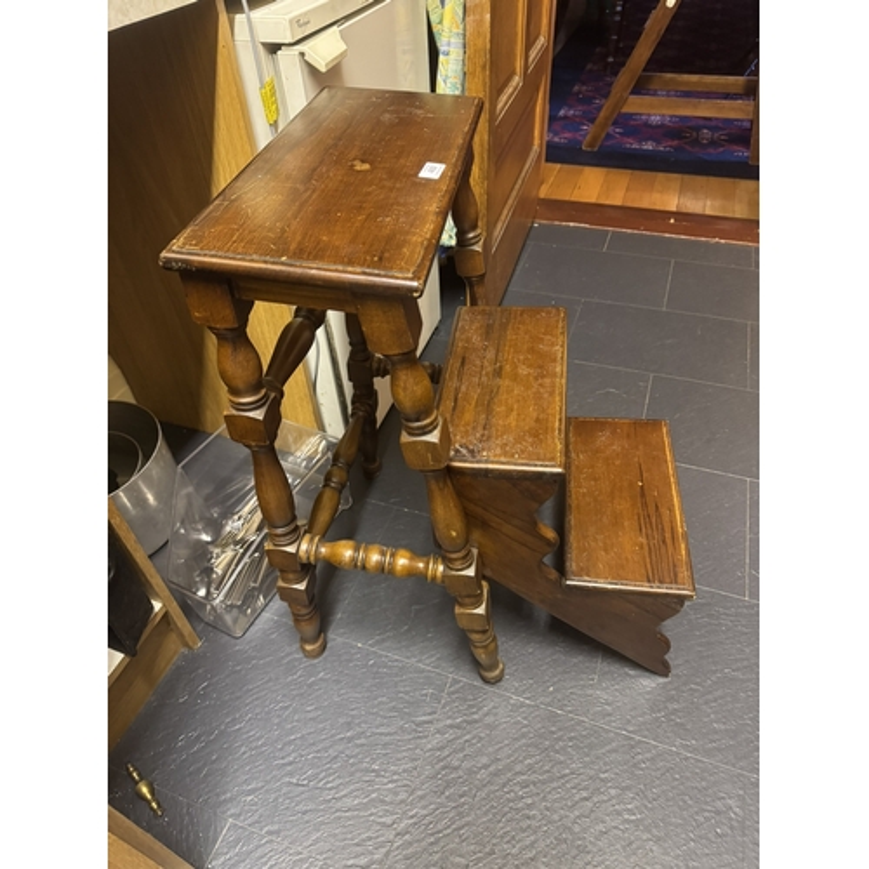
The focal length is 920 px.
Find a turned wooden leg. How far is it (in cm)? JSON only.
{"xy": [433, 470], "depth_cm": 105.8}
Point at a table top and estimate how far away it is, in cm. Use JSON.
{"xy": [341, 195], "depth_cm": 99.9}
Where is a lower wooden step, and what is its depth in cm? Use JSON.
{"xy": [626, 536], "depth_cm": 126.9}
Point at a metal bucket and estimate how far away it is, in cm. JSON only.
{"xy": [139, 473], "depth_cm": 144.5}
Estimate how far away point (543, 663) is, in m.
1.35
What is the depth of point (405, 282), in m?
0.90
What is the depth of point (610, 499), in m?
1.31
